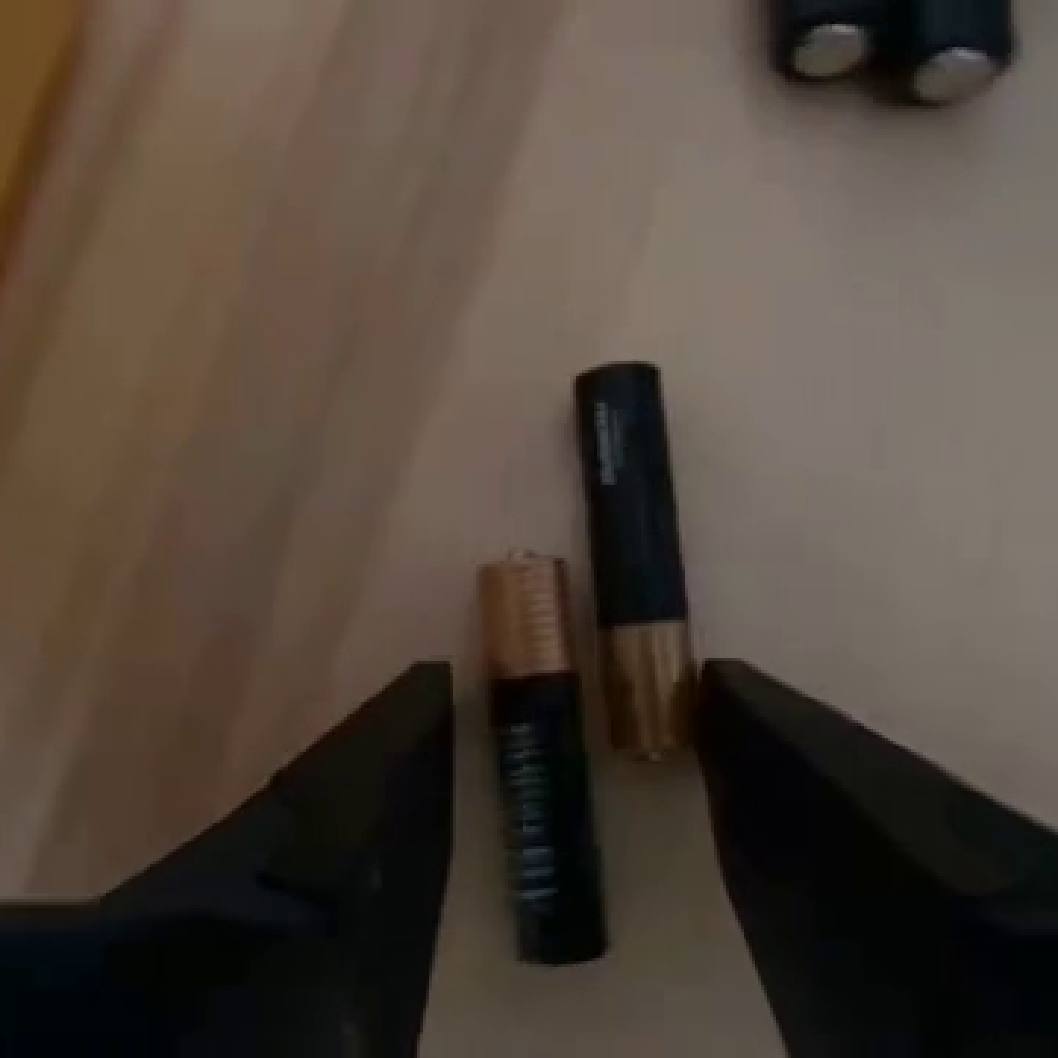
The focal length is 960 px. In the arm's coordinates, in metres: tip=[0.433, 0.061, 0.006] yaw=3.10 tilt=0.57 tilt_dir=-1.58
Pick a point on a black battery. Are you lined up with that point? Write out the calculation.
Black battery: at (545, 759)
Where the gripper would land: (571, 703)
Gap right in the picture ~ -0.003 m
Gap up in the picture ~ -0.006 m
Picture right, in the arm's axes = (cos(yaw), sin(yaw)) = (cos(3.10), sin(3.10)) = (-0.999, 0.042)
Picture up, in the arm's axes = (-sin(yaw), cos(yaw)) = (-0.042, -0.999)
Move = gap right * picture right + gap up * picture up = -0.003 * (-0.999, 0.042) + (-0.006) * (-0.042, -0.999) = (0.003, 0.006) m
New position = tip + move = (0.433, 0.061) + (0.003, 0.006) = (0.436, 0.067) m
Distance to move = sqrt(0.003**2 + 0.006**2) = 0.007 m
Lined up (within 0.02 m)? 0.007 < 0.02, so yes
